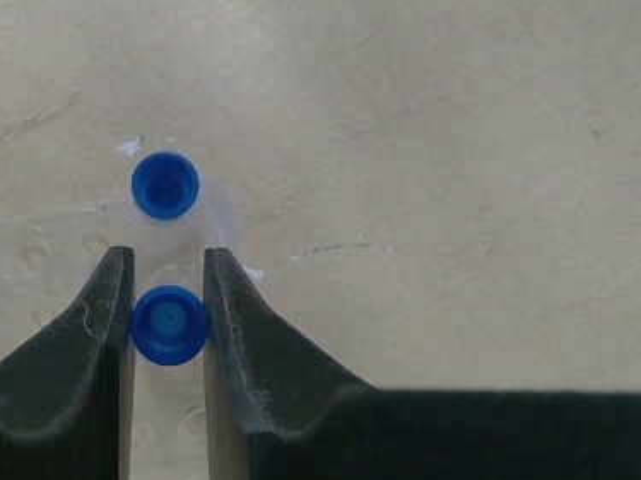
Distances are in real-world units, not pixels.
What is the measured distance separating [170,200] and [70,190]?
8.1 cm

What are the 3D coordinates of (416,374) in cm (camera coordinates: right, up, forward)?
(2.8, -4.2, 24.4)

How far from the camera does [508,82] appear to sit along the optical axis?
26.1 centimetres

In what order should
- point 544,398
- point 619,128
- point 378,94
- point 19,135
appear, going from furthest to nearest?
1. point 619,128
2. point 378,94
3. point 19,135
4. point 544,398

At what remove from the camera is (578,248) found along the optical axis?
0.860ft

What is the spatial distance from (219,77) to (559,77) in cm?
11.6

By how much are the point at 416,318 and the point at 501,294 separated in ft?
0.10

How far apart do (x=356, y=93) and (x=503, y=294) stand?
8.0 cm

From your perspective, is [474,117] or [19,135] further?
[474,117]

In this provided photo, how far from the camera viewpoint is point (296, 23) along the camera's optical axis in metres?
0.24

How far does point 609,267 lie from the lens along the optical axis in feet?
0.87

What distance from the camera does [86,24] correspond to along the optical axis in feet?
0.74

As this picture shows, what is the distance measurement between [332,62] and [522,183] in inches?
2.91

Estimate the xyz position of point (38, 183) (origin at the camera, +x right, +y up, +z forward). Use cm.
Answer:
(-8.7, 1.7, 21.8)

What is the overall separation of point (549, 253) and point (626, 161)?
0.141 feet

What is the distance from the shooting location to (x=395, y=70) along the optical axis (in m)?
0.25

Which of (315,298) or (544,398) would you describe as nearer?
(544,398)

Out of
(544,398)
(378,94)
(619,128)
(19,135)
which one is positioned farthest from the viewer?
(619,128)

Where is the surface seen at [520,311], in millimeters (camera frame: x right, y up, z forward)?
(62, -22, 255)

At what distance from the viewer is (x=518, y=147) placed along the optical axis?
260mm

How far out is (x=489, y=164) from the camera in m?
0.26

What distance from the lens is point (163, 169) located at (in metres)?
0.15

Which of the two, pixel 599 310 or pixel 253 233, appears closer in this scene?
pixel 253 233
